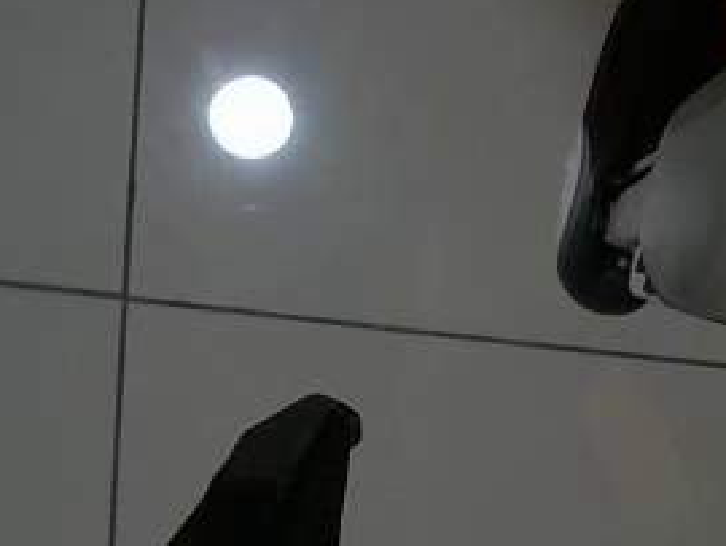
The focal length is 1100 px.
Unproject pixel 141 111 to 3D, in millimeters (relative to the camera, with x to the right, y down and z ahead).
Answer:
(-124, -92, 646)

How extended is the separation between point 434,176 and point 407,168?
16 mm

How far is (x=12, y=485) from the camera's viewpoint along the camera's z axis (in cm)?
70.2

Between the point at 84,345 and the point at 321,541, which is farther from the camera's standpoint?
the point at 84,345

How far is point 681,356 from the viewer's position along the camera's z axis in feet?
2.25

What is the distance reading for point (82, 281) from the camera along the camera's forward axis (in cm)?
67.1

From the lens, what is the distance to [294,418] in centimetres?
10.1

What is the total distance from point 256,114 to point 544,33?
0.563 ft

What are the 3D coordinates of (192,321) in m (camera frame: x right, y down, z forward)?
(-0.101, 0.028, 0.676)

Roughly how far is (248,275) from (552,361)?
0.631 ft

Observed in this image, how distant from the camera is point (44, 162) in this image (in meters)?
0.66

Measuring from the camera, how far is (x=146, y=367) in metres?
0.68

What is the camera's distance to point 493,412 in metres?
0.69

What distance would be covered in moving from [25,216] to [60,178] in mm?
31

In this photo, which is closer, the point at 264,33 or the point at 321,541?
the point at 321,541

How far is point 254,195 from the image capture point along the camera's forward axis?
65.6 cm

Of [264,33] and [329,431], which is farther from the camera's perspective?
[264,33]

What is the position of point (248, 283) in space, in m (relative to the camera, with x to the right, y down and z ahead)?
(-0.067, 0.006, 0.669)

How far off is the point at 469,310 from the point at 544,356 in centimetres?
5.6

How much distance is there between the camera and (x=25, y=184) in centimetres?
65.8

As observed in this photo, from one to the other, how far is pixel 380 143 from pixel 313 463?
1.837ft
